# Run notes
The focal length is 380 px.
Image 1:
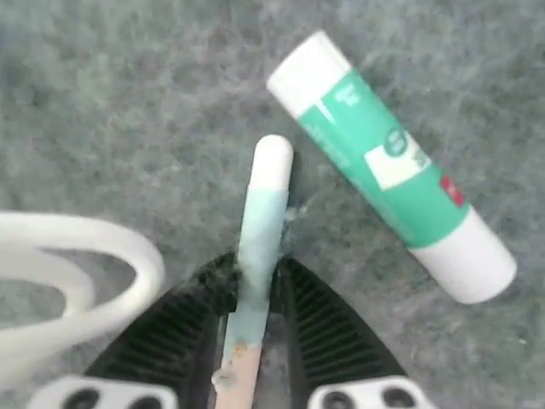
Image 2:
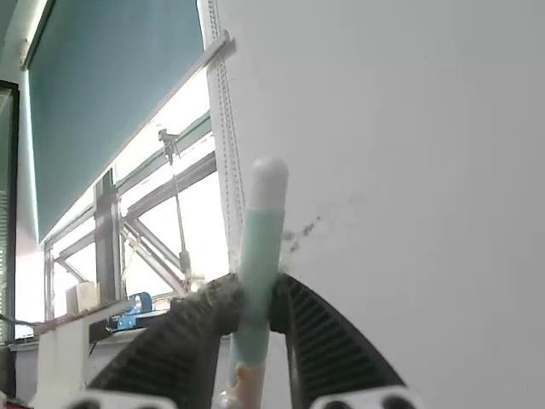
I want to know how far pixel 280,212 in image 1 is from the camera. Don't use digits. twelve centimetres
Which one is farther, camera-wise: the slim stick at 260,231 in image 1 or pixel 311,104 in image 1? the slim stick at 260,231 in image 1
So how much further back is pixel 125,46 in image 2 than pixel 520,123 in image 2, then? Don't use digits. eighty-eight centimetres
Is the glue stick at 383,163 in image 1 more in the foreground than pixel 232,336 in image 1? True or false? true
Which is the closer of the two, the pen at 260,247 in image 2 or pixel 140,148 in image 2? the pen at 260,247 in image 2
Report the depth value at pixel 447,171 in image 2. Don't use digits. forty-six centimetres
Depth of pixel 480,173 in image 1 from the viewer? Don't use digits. eleven centimetres
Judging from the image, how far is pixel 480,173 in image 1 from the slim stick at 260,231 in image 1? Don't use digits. seven centimetres
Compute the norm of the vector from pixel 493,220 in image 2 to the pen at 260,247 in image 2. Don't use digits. thirty-eight centimetres
